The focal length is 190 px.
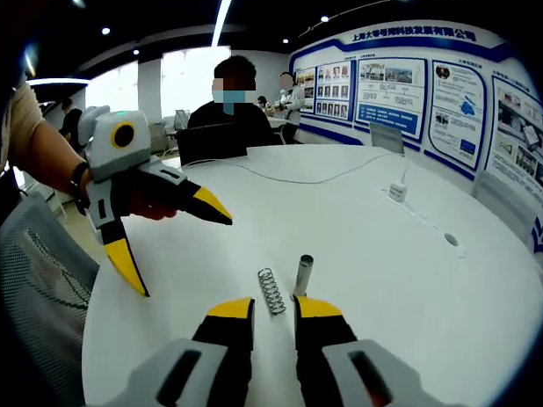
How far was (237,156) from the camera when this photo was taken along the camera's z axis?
606 millimetres

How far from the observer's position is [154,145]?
376.2 cm

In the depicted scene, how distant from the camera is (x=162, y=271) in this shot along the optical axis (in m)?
0.188

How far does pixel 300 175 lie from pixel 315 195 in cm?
11.0

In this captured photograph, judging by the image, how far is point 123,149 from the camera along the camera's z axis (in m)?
0.126

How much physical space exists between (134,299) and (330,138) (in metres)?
3.527

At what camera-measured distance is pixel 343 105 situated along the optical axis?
8.587ft

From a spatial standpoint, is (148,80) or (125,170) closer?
(125,170)

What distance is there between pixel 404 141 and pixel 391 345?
2.380 meters

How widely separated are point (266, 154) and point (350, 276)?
1.706 feet

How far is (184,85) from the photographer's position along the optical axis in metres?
3.408

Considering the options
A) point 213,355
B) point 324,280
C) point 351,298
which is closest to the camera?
point 213,355

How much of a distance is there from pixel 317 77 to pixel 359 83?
1.214 metres

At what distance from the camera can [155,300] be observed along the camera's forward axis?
5.95 inches

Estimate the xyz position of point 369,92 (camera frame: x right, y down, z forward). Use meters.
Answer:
(1.372, -1.591, 2.013)

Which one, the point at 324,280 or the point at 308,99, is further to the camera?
the point at 308,99

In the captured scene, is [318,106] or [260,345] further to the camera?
[318,106]

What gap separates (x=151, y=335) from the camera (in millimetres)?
115

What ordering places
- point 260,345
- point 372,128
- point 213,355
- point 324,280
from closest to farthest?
point 213,355, point 260,345, point 324,280, point 372,128

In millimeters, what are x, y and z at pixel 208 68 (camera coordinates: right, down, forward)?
(-1519, -3278, 3398)

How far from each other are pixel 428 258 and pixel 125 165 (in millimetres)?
411

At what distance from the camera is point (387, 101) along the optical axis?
1779mm

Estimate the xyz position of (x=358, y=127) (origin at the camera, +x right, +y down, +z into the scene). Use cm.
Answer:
(132.3, -118.2, 243.2)
